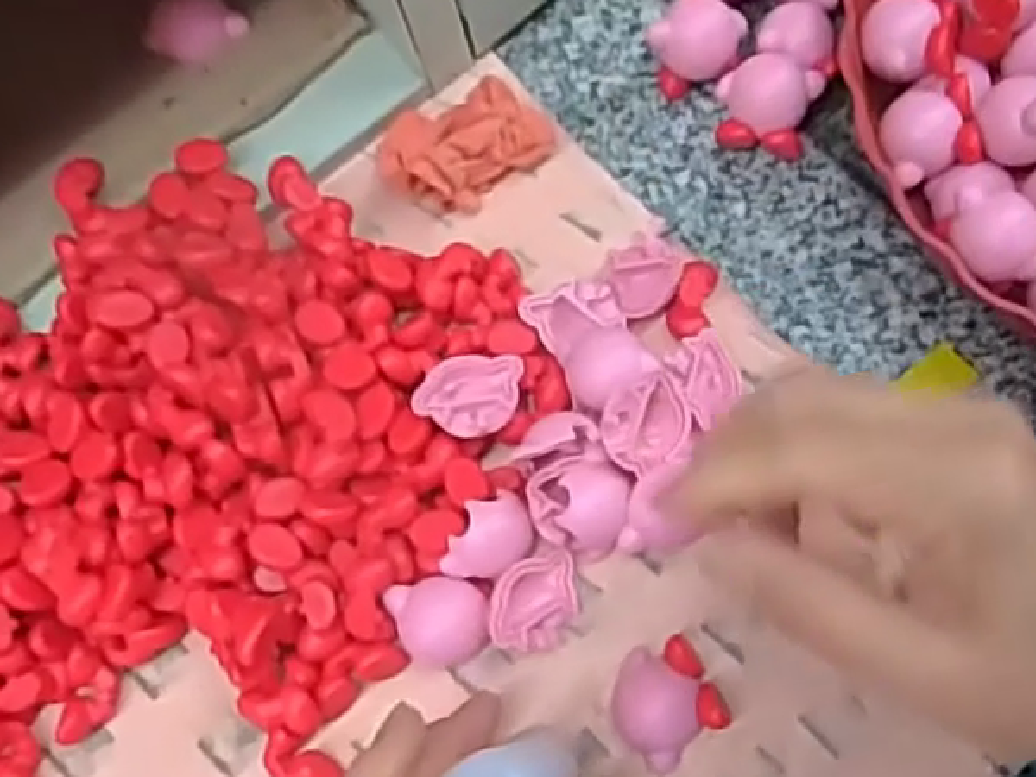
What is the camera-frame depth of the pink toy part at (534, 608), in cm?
34.7
